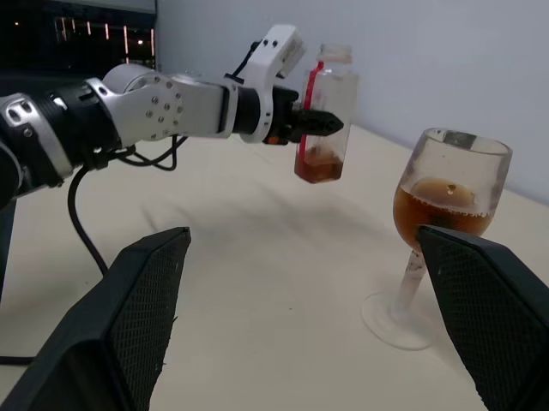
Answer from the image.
measured depth of the drink at (320,167) ... 40.7 cm.
the spot at pixel (497,251) depth value ... 7.5 cm.
the spot at pixel (524,362) vs the spot at pixel (369,313) closest ... The spot at pixel (524,362).
camera depth of the spot at pixel (87,98) ... 25.3 cm.
